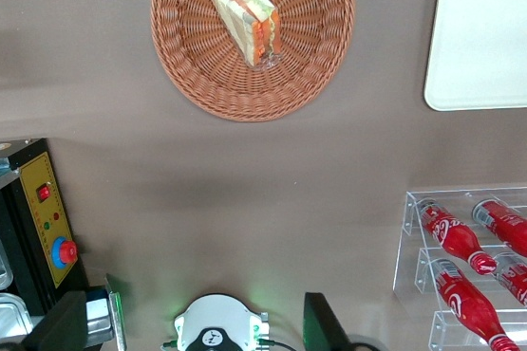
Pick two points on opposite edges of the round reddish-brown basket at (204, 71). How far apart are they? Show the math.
Real size: about 29.1 cm
Edges: (152, 35), (351, 35)
Apparent size = 351 - 152 = 199 px
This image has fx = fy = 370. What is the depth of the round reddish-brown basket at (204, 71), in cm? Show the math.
Depth = focal length * real size / apparent size = 370 * 29.1 / 199 = 54.1 cm
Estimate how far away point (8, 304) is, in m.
0.669
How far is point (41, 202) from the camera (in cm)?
63.1
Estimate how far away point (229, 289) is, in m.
0.778
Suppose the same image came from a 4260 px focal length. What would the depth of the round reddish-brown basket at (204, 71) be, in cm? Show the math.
Depth = focal length * real size / apparent size = 4260 * 29.1 / 199 = 622.9 cm
